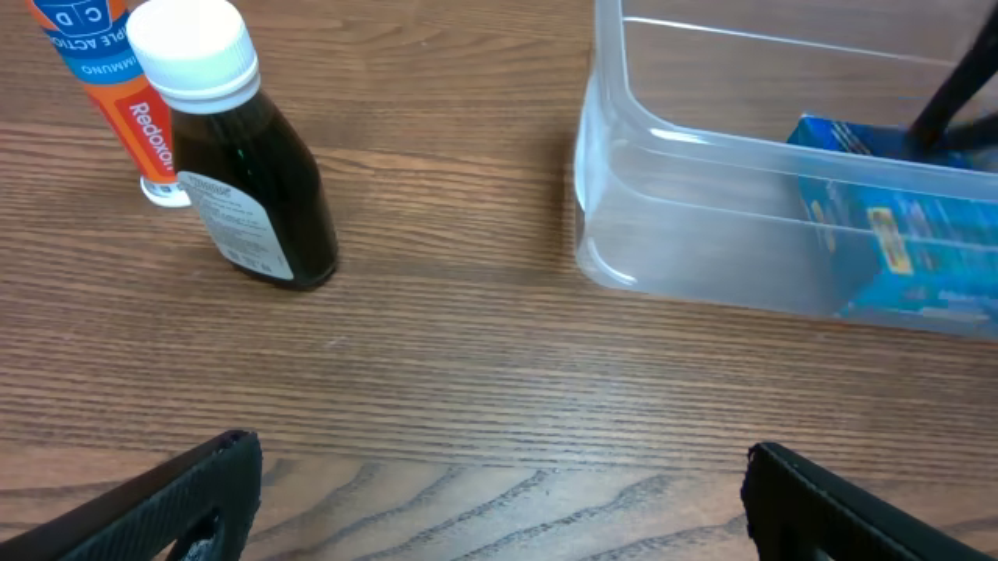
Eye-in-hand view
**Question:** How much should the hand move in the plane at right angles to the fingers to point right at the white cap @ <195, 53>, in cm? Reply in plain English.
**Answer:** 8.2 cm to the left and 6.8 cm up in the end effector's frame.

**Question:** How much should the hand move in the plane at right angles to the fingers to point right at the container @ <704, 234>, in cm? Reply in plain English.
**Answer:** 8.0 cm to the right and 0.1 cm up in the end effector's frame.

**Question:** How much should the hand move in the plane at right angles to the fingers to point right at the orange tube @ <100, 78>, in cm? Reply in plain English.
**Answer:** 14.8 cm to the left and 5.8 cm up in the end effector's frame.

**Question:** How deep is the orange tube @ <100, 78> relative to the fingertips, in the gripper's pointing direction, in cm? Tell me briefly.
**Answer:** About 12.9 cm along the axis.

**Question:** Would the gripper still be short of the white cap @ <195, 53> after advancing 15 cm in the direction it points?
**Answer:** No.

